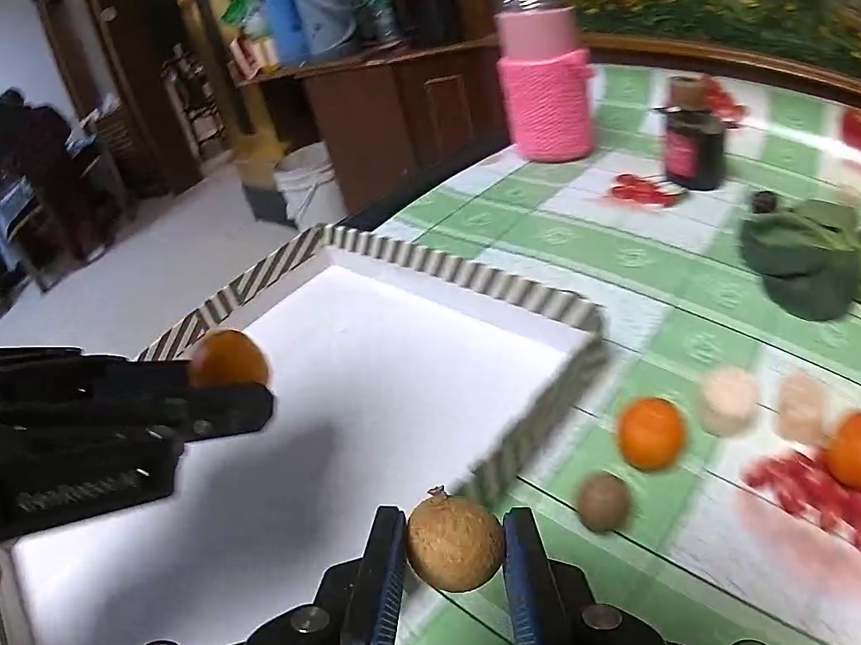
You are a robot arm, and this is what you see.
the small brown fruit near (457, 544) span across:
2 cm
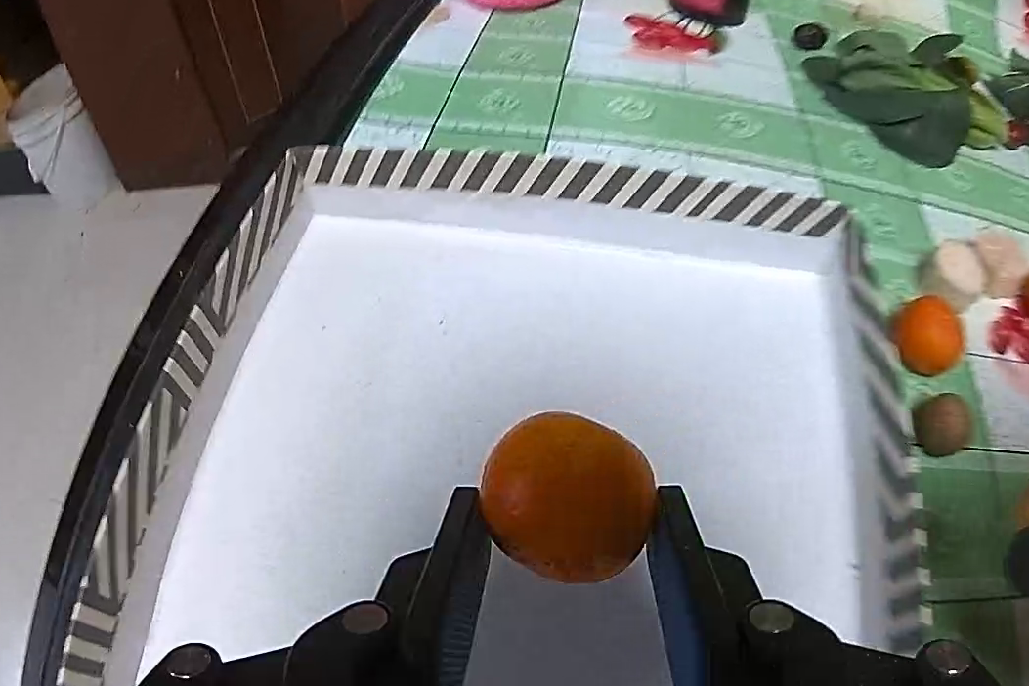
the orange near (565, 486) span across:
3 cm
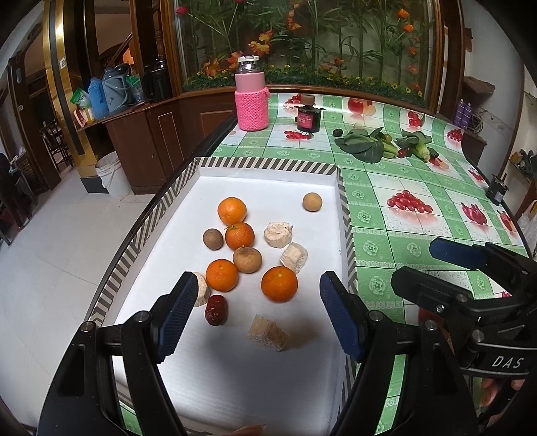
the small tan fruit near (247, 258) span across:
3 cm
